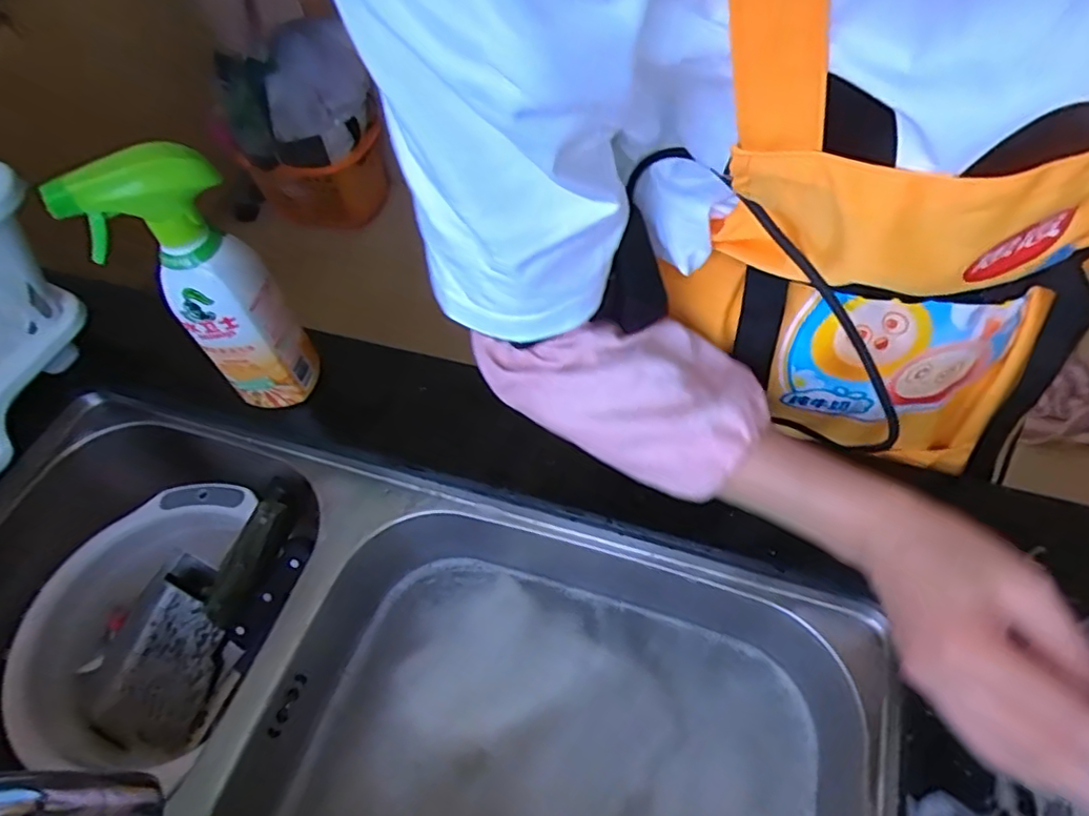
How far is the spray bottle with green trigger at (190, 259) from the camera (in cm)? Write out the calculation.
Opposite edges: (93, 160), (308, 398)
True span ≈ 23.8 cm
Span in pixels = √((308 - 93)² + (398 - 160)²) = 321 px
Focal length ≈ 640 px
Distance = focal length · true span / span in pixels = 640 · 23.8 / 321 = 47.5 cm
